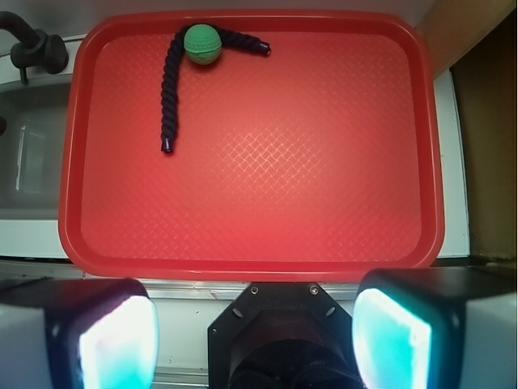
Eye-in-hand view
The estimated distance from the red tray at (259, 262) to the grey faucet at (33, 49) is 37 cm.
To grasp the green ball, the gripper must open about 4 cm.
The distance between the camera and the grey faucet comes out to 29 cm.
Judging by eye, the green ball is 30 cm from the camera.
